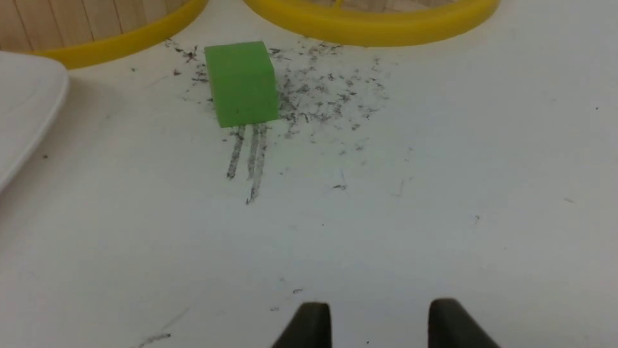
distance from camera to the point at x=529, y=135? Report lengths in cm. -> 34.1 centimeters
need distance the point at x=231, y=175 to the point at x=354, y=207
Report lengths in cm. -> 7.0 centimeters
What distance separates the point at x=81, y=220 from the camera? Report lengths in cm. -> 29.3 centimeters
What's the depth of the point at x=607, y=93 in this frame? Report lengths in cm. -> 37.4 centimeters
